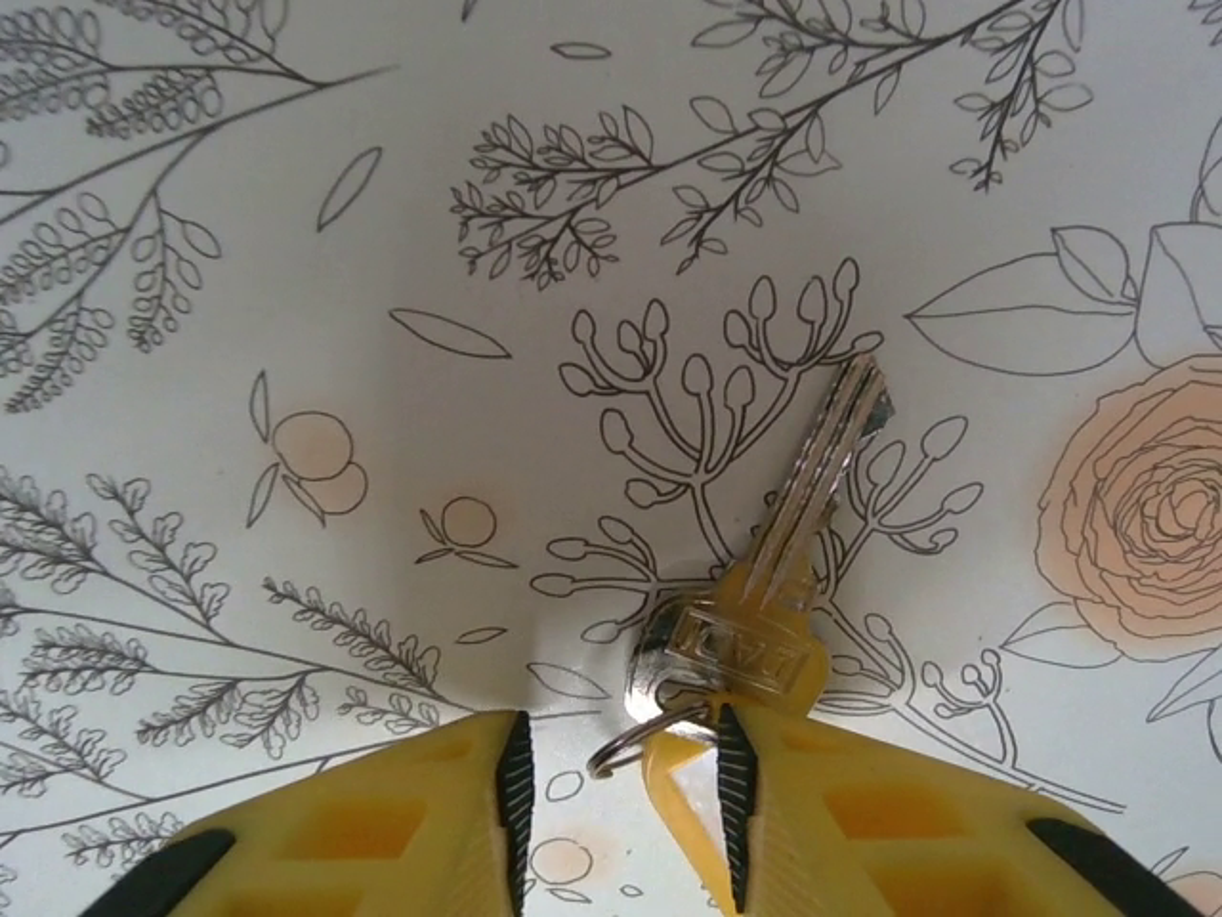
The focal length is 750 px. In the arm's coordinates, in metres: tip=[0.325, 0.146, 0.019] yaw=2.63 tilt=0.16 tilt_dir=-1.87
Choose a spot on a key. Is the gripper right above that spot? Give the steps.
Key: pixel (736, 639)
Spot straight below the gripper: (626, 709)
Gap right in the image: about 0.014 m
Gap up in the image: about 0.012 m
Image right, in the arm's axes = (cos(yaw), sin(yaw)) = (cos(2.63), sin(2.63)) = (-0.872, 0.490)
Image up, in the arm's axes = (-sin(yaw), cos(yaw)) = (-0.490, -0.872)
Move = gap right * image right + gap up * image up = 0.014 * (-0.872, 0.490) + 0.012 * (-0.490, -0.872) = (-0.018, -0.004) m
New position = tip + move = (0.325, 0.146) + (-0.018, -0.004) = (0.307, 0.142) m
Length of the move = sqrt((-0.018)^2 + (-0.004)^2) = 0.018 m
Lined up (within 0.02 m)? 0.018 < 0.02, so yes
